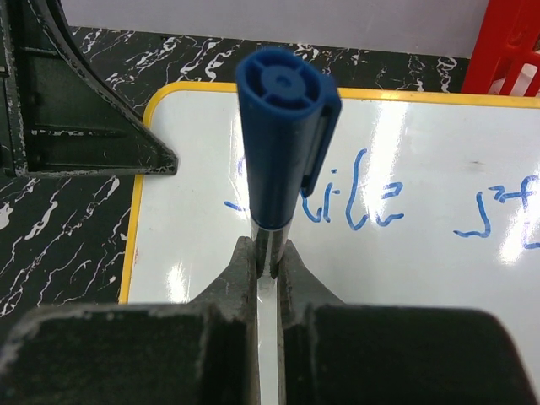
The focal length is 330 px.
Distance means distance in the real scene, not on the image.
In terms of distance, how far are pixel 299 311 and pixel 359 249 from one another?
123mm

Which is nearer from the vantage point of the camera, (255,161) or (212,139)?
(255,161)

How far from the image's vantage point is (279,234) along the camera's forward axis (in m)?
0.089

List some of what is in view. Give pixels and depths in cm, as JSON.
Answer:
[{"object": "blue-capped marker", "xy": [283, 126], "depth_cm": 4.9}]

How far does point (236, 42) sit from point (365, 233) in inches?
19.08

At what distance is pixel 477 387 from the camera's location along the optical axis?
0.096 feet

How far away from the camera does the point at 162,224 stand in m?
0.214

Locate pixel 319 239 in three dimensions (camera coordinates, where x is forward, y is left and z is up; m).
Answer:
(0.193, -0.027, -0.019)

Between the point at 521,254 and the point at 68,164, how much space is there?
0.826 feet

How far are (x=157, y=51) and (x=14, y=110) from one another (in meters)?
0.463

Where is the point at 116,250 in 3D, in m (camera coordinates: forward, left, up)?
(0.342, 0.164, -0.046)

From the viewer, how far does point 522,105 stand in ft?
0.574

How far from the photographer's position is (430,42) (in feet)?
1.595

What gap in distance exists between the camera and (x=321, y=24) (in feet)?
1.667

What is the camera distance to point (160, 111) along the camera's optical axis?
0.217m

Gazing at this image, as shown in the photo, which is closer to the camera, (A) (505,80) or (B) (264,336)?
(B) (264,336)

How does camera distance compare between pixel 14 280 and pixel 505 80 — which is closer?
pixel 505 80

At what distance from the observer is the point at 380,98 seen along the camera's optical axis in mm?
191
